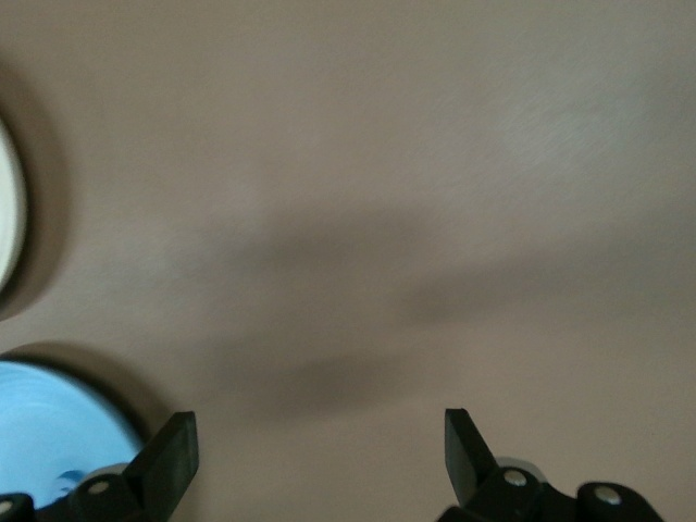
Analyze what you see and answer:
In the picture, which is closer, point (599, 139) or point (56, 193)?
point (599, 139)

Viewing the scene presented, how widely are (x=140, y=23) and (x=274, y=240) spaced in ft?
0.481

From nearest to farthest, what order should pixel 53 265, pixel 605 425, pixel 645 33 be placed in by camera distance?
pixel 645 33, pixel 605 425, pixel 53 265

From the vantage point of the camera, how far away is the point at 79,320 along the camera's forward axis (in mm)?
273

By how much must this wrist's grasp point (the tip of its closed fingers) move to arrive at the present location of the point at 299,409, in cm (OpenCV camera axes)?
(-2.1, 3.3, 10.3)

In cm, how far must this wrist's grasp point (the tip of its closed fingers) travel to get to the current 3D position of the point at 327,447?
12.1

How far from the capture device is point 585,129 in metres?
0.224

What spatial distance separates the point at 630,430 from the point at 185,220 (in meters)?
0.294

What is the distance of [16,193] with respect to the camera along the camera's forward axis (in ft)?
0.833

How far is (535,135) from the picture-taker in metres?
0.227

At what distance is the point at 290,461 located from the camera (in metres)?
0.274

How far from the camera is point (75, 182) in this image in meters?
0.260

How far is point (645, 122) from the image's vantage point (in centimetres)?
22.0

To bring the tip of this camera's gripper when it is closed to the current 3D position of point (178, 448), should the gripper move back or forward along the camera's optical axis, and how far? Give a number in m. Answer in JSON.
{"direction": "back", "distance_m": 0.032}

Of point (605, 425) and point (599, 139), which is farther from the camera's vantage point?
point (605, 425)

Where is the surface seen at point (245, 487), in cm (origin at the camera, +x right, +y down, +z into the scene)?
(-7.1, 15.1, 28.1)

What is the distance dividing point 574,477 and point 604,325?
0.318ft

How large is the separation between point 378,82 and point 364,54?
1.7 centimetres

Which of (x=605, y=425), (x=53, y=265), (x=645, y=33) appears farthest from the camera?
(x=53, y=265)

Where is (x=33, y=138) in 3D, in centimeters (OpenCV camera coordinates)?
(-19.5, -7.6, 25.7)

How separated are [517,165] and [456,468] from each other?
0.539ft

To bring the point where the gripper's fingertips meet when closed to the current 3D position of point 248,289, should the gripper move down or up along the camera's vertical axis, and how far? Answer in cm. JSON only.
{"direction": "up", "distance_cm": 4.3}

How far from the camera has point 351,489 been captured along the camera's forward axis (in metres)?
0.273

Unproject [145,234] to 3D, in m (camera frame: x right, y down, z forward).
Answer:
(-0.127, -0.018, 0.260)

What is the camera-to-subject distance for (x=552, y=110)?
0.736ft

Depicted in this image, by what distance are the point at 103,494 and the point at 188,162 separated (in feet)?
0.634
